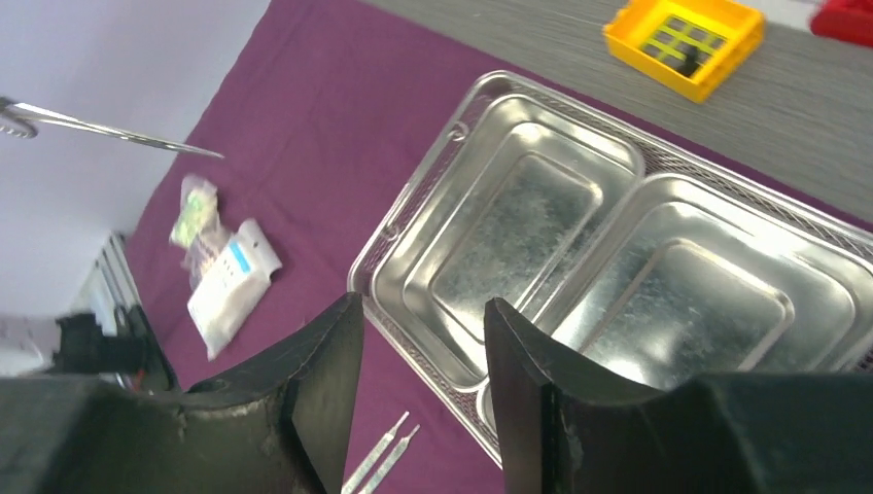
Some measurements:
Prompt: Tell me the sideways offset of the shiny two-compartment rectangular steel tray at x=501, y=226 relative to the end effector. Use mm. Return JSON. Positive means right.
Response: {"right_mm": 71}

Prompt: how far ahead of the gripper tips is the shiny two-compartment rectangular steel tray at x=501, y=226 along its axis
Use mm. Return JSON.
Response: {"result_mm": 208}

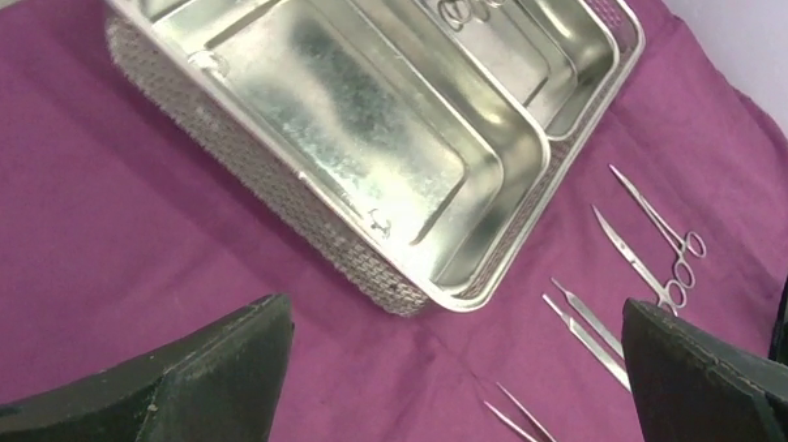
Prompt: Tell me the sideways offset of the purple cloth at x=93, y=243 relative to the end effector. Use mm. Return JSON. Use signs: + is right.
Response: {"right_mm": -179}

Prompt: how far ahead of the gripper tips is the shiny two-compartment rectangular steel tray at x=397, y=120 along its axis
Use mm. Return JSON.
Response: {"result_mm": 232}

